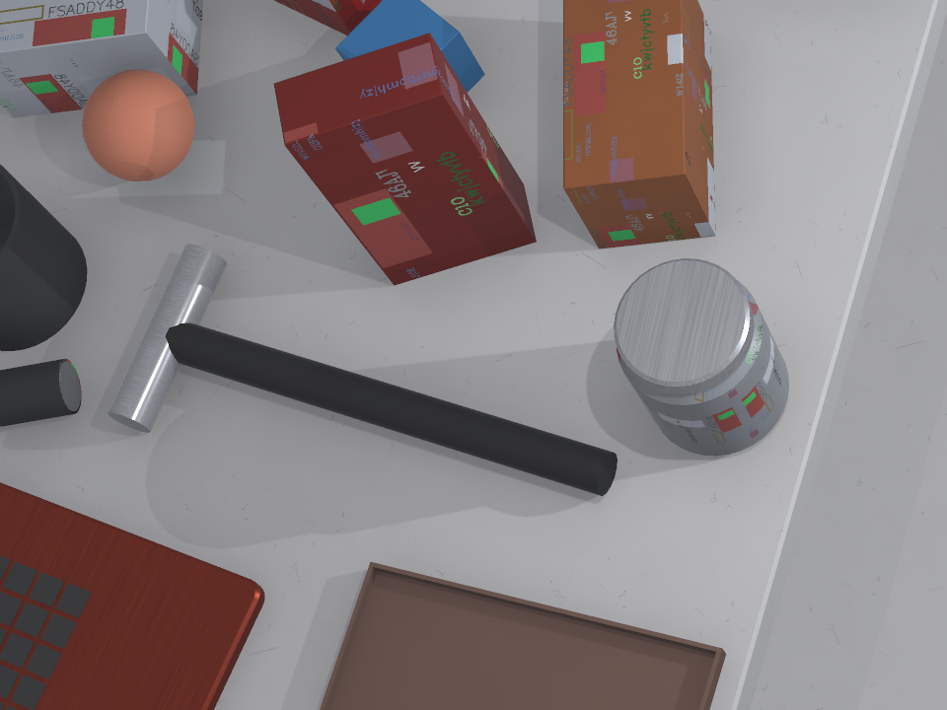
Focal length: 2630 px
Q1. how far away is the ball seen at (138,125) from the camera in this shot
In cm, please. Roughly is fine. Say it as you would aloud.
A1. One hundred fifty-four centimetres.

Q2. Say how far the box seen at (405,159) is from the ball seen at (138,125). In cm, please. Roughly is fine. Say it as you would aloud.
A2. Twenty-two centimetres.

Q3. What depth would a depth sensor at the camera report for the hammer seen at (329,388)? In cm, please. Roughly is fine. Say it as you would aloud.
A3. One hundred forty-eight centimetres.

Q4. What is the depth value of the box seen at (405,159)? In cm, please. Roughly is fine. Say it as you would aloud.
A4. One hundred thirty-nine centimetres.

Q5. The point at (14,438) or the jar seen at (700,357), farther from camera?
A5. The point at (14,438).

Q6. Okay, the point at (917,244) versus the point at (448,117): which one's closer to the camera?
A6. The point at (448,117).

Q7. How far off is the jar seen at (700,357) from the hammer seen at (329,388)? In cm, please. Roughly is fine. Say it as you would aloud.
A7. Twenty-four centimetres.

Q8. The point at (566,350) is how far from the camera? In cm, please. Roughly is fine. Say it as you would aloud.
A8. One hundred forty-seven centimetres.

